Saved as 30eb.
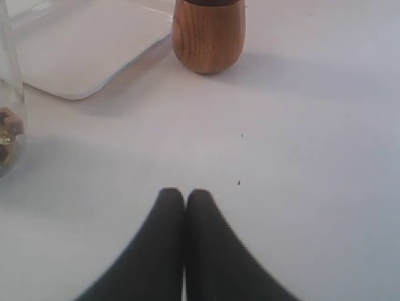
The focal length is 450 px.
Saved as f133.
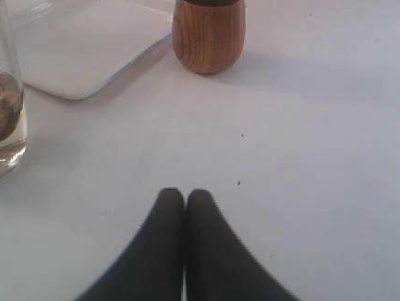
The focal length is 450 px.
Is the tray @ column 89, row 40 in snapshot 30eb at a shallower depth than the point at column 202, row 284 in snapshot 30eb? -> No
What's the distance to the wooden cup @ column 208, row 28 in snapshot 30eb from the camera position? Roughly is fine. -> ~427mm
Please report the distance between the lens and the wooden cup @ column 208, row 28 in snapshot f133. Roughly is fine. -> ~427mm
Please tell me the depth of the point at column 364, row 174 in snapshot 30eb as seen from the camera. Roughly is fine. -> ~366mm
